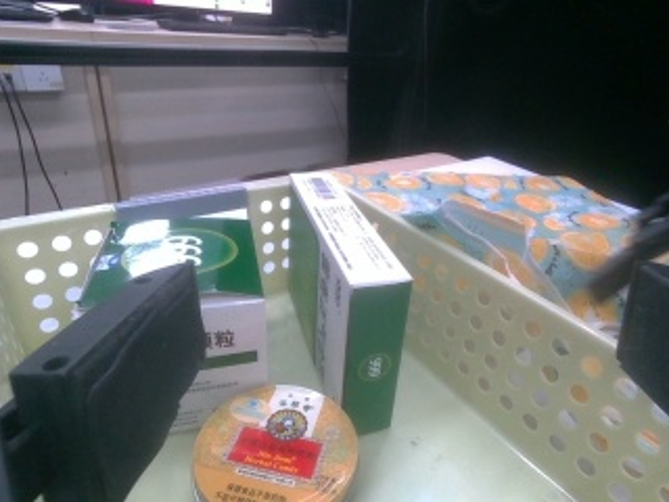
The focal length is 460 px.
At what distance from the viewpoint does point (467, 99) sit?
124.9 centimetres

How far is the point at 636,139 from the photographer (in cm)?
86.0

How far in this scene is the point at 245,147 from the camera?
1.717 m

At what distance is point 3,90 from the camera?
119.8cm

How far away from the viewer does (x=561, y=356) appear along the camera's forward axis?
0.640 feet

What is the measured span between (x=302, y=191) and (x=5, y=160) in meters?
1.318

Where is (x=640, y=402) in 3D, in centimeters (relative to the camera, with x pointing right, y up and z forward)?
(12.0, -5.9, 16.8)

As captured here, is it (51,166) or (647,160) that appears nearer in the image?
(647,160)

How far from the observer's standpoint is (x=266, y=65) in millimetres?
1209

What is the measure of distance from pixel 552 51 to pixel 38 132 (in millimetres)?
1339

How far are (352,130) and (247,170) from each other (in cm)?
44.7

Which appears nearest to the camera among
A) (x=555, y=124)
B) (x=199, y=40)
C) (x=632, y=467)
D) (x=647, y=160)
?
(x=632, y=467)

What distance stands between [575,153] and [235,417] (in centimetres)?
101.3

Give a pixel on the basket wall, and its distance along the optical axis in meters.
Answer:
(509, 354), 0.220 meters

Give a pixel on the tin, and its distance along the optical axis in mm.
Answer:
(277, 448), 196 mm

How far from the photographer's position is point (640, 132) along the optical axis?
33.58 inches

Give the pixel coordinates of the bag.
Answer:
(529, 220)

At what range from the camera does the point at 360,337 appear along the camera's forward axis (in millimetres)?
201

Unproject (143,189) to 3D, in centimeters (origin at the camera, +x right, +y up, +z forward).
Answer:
(-63.1, 20.5, 155.1)

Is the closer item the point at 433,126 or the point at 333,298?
the point at 333,298
